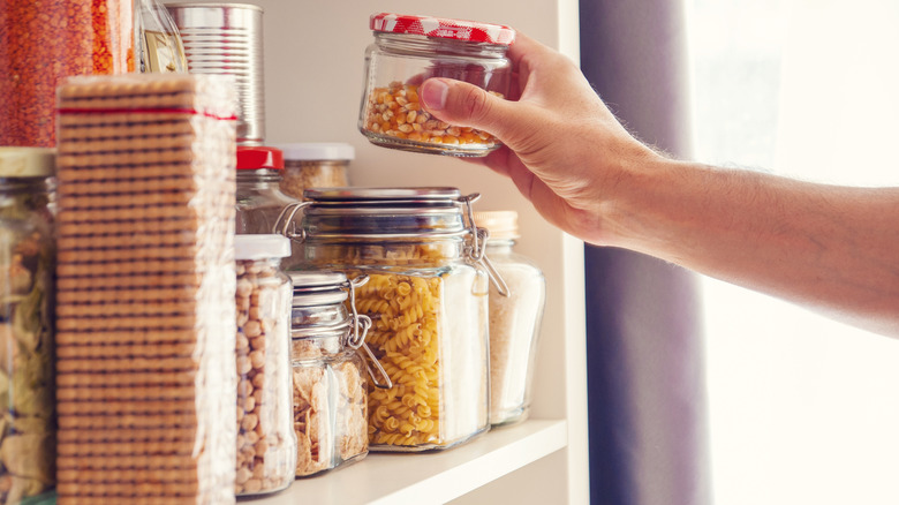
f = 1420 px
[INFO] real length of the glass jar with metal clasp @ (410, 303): 16.0 cm
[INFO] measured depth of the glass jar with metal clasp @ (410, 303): 82.2 cm
